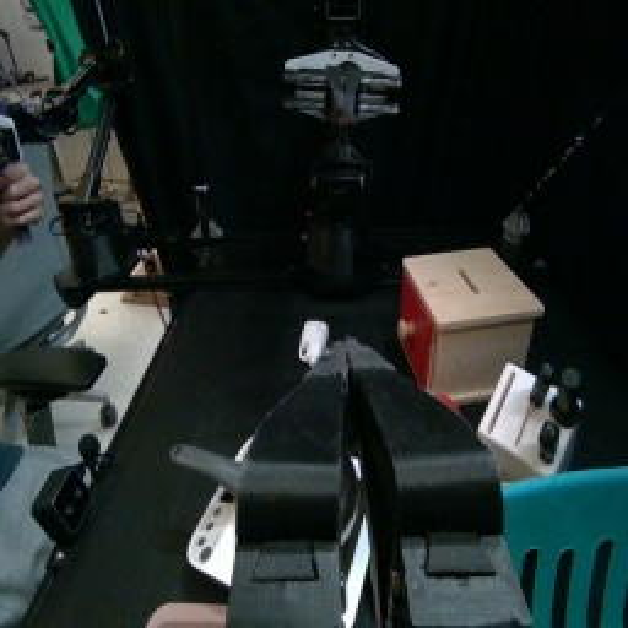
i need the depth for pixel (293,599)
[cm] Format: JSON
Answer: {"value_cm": 6.6}
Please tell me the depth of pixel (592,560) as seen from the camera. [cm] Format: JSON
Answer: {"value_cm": 32.5}
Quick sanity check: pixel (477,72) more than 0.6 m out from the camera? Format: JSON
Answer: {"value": true}
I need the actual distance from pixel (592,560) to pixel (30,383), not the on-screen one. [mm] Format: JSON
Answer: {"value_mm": 845}
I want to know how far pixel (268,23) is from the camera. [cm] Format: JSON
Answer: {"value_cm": 79.7}
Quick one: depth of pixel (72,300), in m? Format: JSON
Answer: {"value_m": 0.788}
